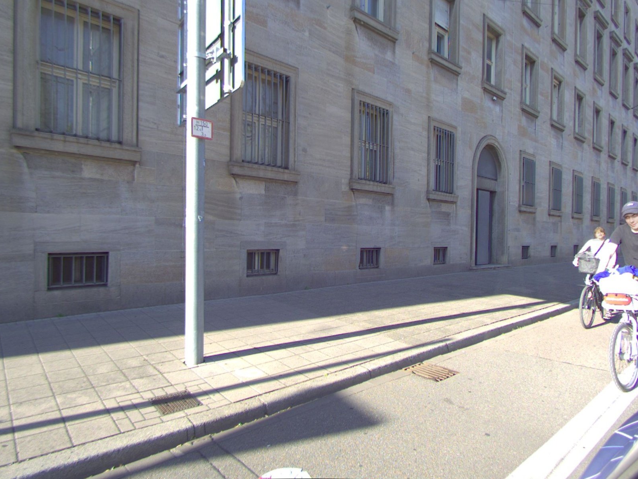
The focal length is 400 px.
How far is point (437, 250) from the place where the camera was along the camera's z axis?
12.8 m

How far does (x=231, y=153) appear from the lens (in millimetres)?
7615

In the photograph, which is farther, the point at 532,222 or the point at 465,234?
the point at 532,222

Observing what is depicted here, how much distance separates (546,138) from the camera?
1808 centimetres

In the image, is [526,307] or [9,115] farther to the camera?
[526,307]

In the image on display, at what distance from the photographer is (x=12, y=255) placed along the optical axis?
5381mm

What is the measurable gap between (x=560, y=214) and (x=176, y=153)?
18854 mm

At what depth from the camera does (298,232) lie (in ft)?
28.6

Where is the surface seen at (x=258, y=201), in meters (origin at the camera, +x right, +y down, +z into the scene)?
(-1.22, -0.74, 8.03)

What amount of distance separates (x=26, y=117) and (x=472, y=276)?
1121 centimetres

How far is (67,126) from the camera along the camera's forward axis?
6.06 metres

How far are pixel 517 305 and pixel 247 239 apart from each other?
5535mm

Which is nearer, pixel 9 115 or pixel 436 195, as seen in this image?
pixel 9 115

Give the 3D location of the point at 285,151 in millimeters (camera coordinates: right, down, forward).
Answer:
(-732, -1853, 8588)

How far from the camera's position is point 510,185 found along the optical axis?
51.2 ft

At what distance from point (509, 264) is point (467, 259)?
283 cm

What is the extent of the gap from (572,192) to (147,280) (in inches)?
838

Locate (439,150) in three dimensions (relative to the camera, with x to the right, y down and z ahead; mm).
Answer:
(3707, -2628, 12233)

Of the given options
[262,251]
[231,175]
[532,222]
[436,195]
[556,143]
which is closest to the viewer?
[231,175]

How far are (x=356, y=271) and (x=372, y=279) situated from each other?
0.60 meters

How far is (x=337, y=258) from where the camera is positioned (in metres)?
9.56

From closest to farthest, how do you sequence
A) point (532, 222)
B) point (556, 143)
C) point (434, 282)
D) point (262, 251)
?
point (262, 251) → point (434, 282) → point (532, 222) → point (556, 143)

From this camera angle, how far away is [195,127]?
13.6 ft
